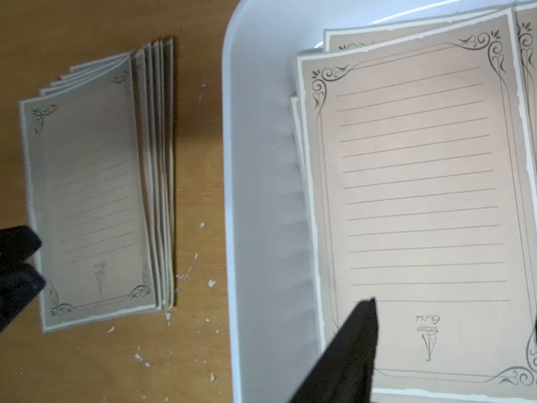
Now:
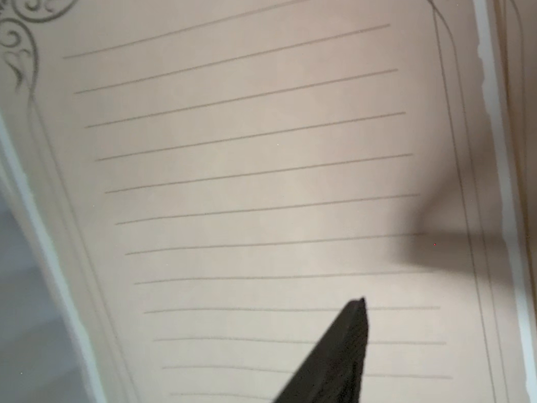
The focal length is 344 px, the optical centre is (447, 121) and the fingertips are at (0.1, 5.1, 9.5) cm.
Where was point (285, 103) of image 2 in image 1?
[434, 115]
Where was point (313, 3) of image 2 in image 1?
[451, 75]
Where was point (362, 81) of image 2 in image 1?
[469, 105]
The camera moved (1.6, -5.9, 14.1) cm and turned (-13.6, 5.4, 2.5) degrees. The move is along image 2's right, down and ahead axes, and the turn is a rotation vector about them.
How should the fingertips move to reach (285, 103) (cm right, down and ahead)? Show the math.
In image 1: (434, 115)
Lens distortion: small
Corrected for the turn = (434, 115) rotated by (13.6, -5.4, -2.5) degrees = (398, 32)
Parallax in x = 398 − 285 = 113 px
Pixels from centre = 398 − 447 = -49 px
Depth = (focal length × move right − pixels from centre × move ahead) / parallax = (344 × 1.6 − (-49) × 14.1) / 113 = (550.4 − (-690.9)) / 113 = 1241.3 / 113 = 11.0 cm
Right of the camera = (x − centre x) × depth / focal length = (285 − 447) × 11.0 / 344 = -5.2 cm
Down from the camera = (y − centre y) × depth / focal length = (103 − 121) × 11.0 / 344 = -0.6 cm
From the fingertips = (right, down, depth) − fingertips = (-5.2, -0.6, 11.0) − (0.1, 5.1, 9.5) = (-5.3, -5.7, 1.5) cm
Between the fingers? no
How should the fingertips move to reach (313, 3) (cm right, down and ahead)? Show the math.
In image 1: (451, 75)
Lens distortion: small
Corrected for the turn = (451, 75) rotated by (13.6, -5.4, -2.5) degrees = (414, -12)
Parallax in x = 414 − 313 = 101 px
Pixels from centre = 414 − 447 = -33 px
Depth = (focal length × move right − pixels from centre × move ahead) / parallax = (344 × 1.6 − (-33) × 14.1) / 101 = (550.4 − (-465.3)) / 101 = 1015.7 / 101 = 10.1 cm
Right of the camera ≈ -3.9 cm
Down from the camera ≈ -3.2 cm
From the fingertips = (right, down, depth) − fingertips = (-3.9, -3.2, 10.1) − (0.1, 5.1, 9.5) = (-4.0, -8.3, 0.6) cm
Between the fingers? no
